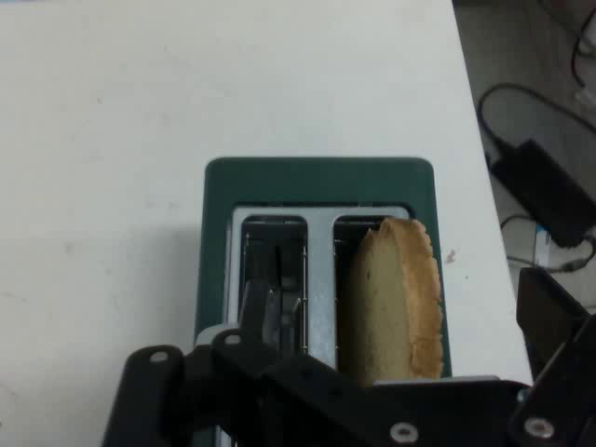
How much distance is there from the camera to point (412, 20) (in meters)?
0.57

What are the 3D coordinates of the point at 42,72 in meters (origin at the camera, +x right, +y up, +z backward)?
(-0.243, 0.143, -0.539)

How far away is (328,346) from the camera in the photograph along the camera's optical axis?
0.27 metres

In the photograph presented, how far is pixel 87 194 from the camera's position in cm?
48.5

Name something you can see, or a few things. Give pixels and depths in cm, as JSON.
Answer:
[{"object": "toast", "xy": [396, 297], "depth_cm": 24.3}, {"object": "toaster", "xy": [317, 182], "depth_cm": 30.3}]

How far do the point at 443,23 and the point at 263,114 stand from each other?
0.21 metres

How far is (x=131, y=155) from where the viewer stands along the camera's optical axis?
50.0 centimetres

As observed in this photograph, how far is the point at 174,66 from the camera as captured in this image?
1.777ft

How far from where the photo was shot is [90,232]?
1.543 ft

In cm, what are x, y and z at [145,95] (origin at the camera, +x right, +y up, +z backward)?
(-14.2, 11.9, -52.8)

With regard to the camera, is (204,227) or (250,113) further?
(250,113)

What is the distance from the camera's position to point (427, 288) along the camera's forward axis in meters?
0.23

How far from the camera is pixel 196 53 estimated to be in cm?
54.9

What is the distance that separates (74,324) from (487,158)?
3.127 feet

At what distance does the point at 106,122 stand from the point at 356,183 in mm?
303

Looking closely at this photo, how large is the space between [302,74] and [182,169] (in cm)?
15.0

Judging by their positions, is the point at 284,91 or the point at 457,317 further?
the point at 284,91
